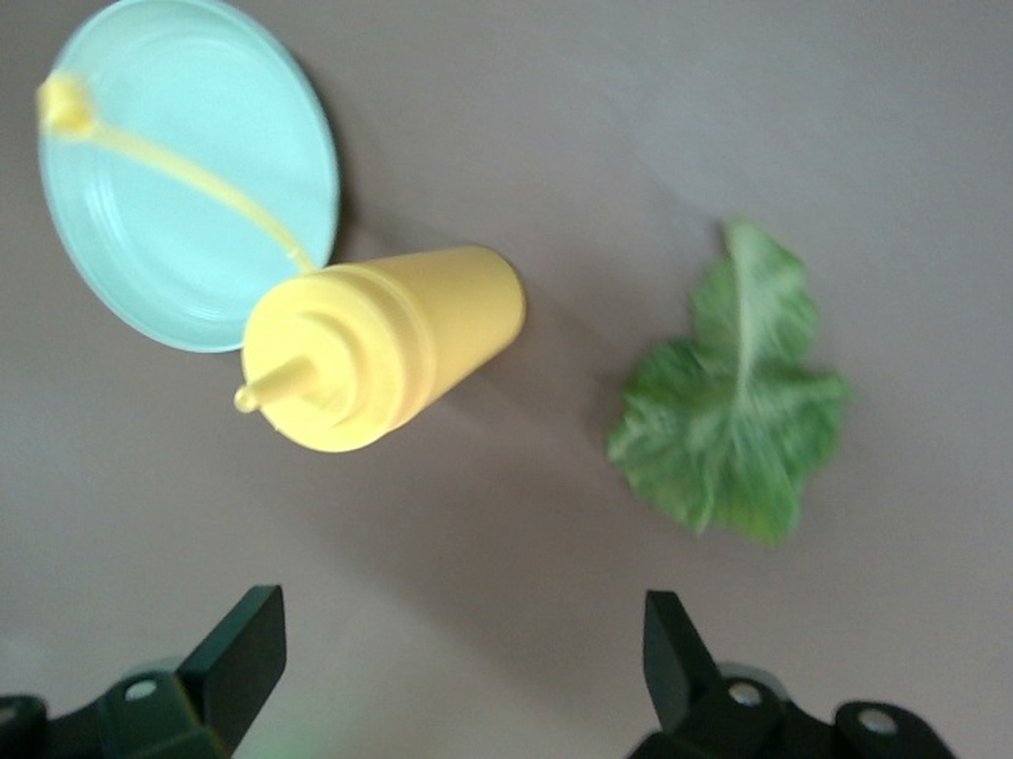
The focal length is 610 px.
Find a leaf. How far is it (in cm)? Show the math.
Location: (725, 427)
Edge pixels: (672, 516), (811, 299)
Span in pixels = √((811 - 672)² + (516 - 299)²) = 258 px
Real span ≈ 14.0 cm
Distance from the camera = focal length × real span / span in pixels = 610 × 14.0 / 258 = 33.1 cm
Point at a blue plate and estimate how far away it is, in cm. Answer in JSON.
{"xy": [187, 75], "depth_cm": 35.5}
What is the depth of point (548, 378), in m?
0.357
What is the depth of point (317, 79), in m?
0.343
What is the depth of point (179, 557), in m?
0.470
